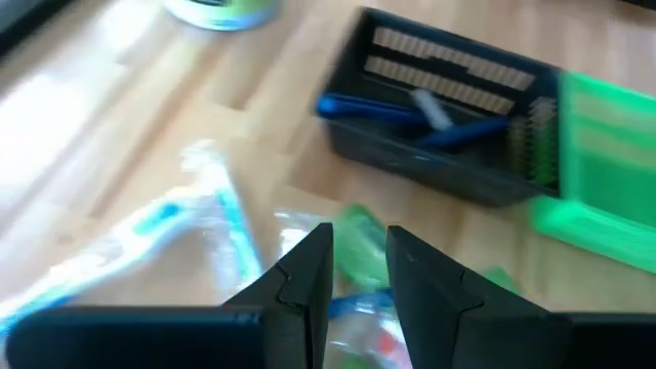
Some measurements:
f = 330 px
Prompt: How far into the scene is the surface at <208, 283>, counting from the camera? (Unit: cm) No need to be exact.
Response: The distance between the lens and the surface at <208, 283> is 19 centimeters.

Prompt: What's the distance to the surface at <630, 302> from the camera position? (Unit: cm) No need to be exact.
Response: Looking through the camera, the surface at <630, 302> is about 22 centimeters away.

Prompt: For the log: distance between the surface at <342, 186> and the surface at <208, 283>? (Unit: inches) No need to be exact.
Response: In the real scene, the surface at <342, 186> and the surface at <208, 283> are separated by 4 inches, point to point.

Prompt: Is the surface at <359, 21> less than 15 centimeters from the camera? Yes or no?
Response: no

